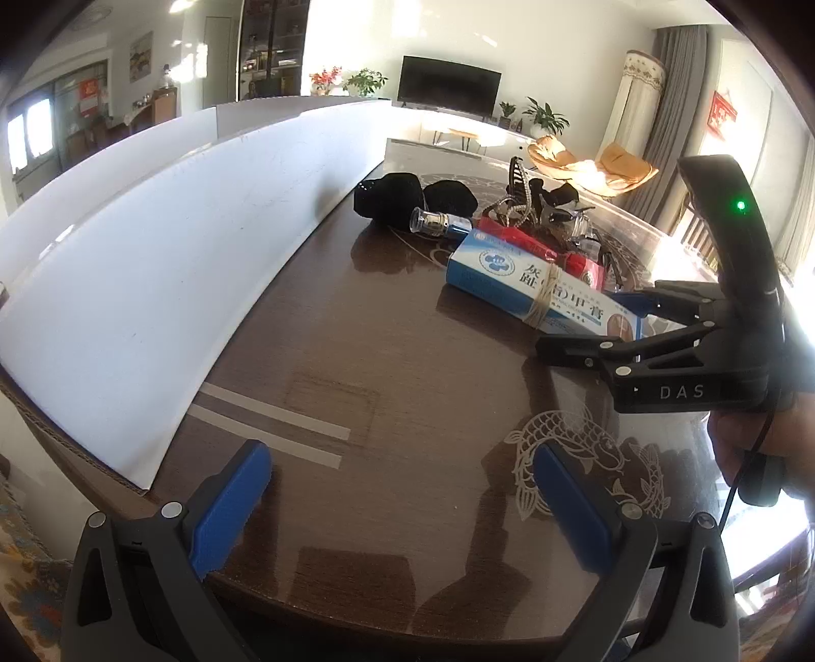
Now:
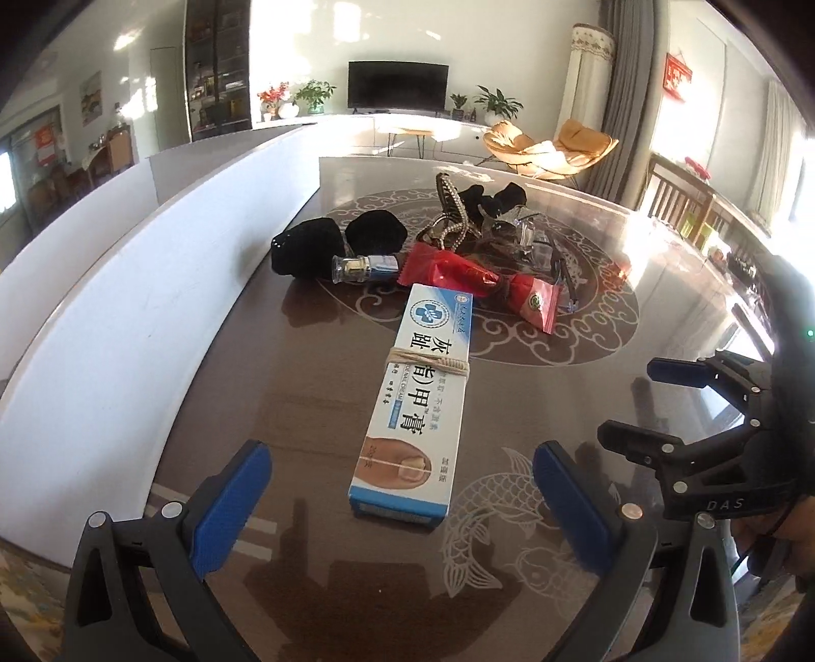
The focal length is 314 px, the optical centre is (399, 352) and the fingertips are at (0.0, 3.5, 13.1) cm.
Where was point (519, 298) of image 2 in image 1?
[574, 273]
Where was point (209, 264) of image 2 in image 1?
[299, 187]
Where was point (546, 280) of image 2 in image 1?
[596, 263]
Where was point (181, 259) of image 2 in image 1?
[284, 171]
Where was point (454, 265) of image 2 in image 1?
[518, 237]
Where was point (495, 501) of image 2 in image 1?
[559, 434]
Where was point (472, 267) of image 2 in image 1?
[534, 243]
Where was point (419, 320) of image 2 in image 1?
[487, 266]
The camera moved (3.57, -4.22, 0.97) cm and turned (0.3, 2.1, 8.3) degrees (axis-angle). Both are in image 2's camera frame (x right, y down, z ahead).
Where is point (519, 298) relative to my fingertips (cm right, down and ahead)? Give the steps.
Same point in image 1: (574, 273)
Lens distortion: too large to triangulate
Estimated depth ≈ 21.8 cm
Right of the camera ≈ 8.9 cm
Down from the camera ≈ -4.0 cm
From the fingertips = (right, down, depth) - fingertips = (8.9, -4.0, 21.8) - (0.0, 3.5, 13.1) = (8.9, -7.5, 8.7) cm
Is that point where the fingertips would close? no
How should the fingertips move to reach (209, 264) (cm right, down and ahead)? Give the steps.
Same point in image 1: (299, 187)
Lens distortion: too large to triangulate
Estimated depth ≈ 18.0 cm
Right of the camera ≈ -13.0 cm
Down from the camera ≈ -6.1 cm
From the fingertips = (right, down, depth) - fingertips = (-13.0, -6.1, 18.0) - (0.0, 3.5, 13.1) = (-13.0, -9.6, 4.9) cm
Is that point where the fingertips would close? no
